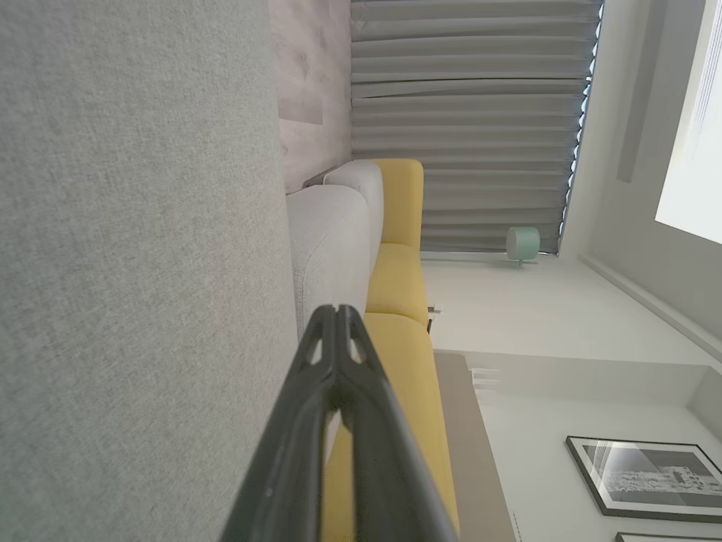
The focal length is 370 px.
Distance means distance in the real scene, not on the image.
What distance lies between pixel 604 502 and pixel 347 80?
126.31 inches

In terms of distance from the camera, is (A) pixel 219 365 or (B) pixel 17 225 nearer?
(B) pixel 17 225

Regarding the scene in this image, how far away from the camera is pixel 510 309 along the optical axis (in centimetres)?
253.6

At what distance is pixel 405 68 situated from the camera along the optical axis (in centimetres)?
328.3

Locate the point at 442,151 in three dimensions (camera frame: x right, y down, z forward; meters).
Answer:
(0.743, -1.095, 3.480)

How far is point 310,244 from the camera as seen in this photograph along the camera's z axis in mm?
695

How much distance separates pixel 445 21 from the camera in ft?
10.331

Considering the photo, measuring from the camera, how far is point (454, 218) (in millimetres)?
3671

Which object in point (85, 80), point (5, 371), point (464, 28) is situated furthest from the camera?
point (464, 28)

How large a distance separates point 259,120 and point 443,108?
343.1 centimetres

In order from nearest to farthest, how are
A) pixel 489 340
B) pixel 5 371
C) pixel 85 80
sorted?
pixel 5 371 → pixel 85 80 → pixel 489 340

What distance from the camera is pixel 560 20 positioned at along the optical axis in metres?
3.077

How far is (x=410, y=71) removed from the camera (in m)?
3.288

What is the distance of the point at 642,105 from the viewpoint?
116.67 inches

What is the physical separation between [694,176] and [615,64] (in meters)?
1.244

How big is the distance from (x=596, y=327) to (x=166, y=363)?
8.665ft

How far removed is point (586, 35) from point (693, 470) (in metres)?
3.180

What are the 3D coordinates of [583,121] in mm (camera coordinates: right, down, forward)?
(1890, -1273, 3272)

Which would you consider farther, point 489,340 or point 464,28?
point 464,28

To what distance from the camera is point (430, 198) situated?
3.628 meters

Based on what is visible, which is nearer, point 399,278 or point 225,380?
point 225,380

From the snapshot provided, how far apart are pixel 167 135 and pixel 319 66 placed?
2.181m

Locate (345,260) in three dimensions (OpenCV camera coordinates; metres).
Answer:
(-0.039, -0.025, 0.907)
